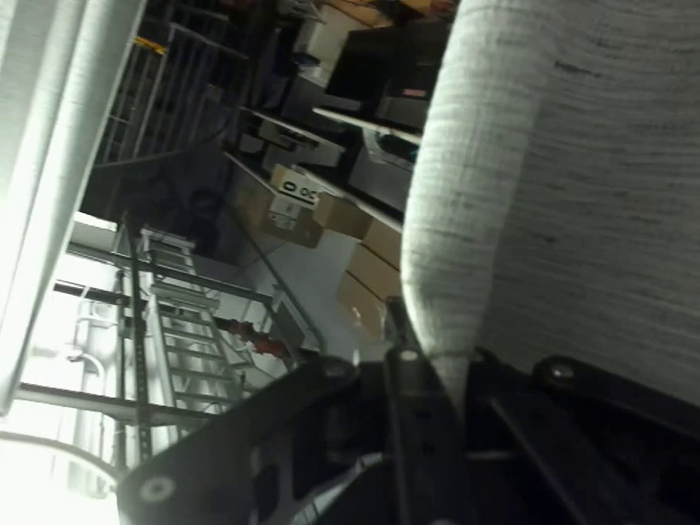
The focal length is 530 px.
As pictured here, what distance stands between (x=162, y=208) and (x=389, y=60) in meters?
2.285

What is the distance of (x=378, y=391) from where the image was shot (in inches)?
4.82

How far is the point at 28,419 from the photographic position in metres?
2.186

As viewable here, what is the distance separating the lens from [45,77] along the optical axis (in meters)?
0.961

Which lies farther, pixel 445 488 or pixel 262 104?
pixel 262 104

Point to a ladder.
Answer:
[182, 327]

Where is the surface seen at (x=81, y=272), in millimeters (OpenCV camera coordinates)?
(-1500, 55, 2882)

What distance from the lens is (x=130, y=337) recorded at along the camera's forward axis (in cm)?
223.7

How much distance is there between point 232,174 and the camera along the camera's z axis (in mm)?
4263

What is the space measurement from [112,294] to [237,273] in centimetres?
110.3

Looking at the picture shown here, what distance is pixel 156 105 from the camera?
3.969 meters

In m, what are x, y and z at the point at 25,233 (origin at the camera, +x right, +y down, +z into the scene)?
(-0.646, -0.058, 1.022)

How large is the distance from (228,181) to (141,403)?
3033mm

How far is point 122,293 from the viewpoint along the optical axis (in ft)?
8.880

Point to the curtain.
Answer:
(634, 182)

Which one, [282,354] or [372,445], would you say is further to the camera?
[282,354]

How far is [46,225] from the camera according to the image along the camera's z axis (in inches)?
40.33

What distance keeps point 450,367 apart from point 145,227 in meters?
3.499

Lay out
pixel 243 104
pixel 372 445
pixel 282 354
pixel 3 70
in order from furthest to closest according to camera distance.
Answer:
pixel 243 104, pixel 282 354, pixel 3 70, pixel 372 445
